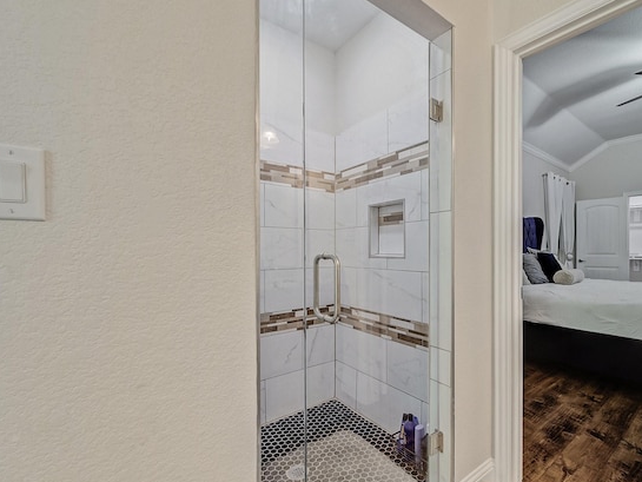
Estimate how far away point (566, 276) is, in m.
3.585
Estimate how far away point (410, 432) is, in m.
1.759
